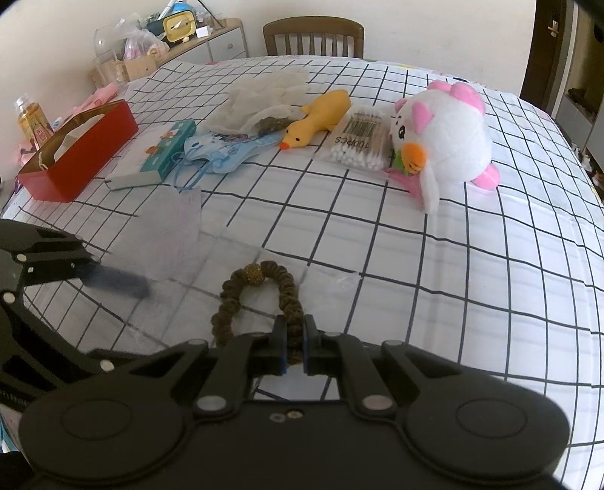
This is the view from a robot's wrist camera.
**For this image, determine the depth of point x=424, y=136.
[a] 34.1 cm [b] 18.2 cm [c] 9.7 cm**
[b]

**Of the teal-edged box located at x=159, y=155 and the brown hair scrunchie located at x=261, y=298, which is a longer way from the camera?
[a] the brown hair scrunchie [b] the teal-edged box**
[b]

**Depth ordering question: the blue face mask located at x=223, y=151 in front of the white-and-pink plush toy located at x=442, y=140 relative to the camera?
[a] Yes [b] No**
[b]

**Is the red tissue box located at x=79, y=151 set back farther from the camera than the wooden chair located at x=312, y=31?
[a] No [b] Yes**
[a]

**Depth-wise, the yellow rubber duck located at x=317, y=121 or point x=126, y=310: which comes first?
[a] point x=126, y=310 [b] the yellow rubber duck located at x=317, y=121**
[a]

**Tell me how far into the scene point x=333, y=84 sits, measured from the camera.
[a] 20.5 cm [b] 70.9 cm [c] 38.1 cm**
[c]

